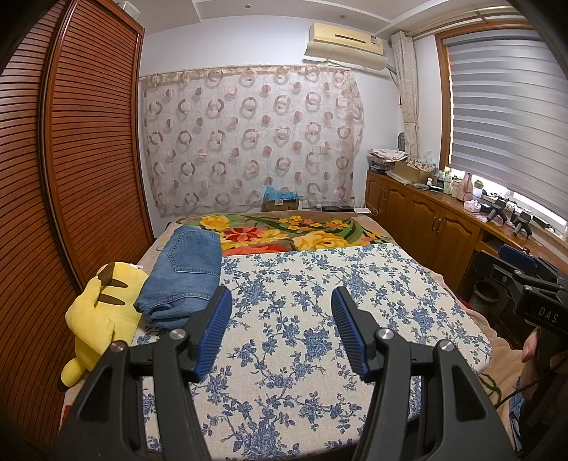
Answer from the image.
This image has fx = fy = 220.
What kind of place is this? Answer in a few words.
An indoor room, likely a bedroom
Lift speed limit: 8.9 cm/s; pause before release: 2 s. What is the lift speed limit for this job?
The lift speed limit is 8.9 cm/s.
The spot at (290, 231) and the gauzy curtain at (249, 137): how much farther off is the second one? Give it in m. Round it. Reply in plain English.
About 0.6 m.
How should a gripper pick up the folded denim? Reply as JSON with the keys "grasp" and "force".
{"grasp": "pinch several layers together at a folded edge", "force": "firm enough that the fabric doesn't slip"}
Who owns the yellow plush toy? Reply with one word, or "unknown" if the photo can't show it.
Unknown
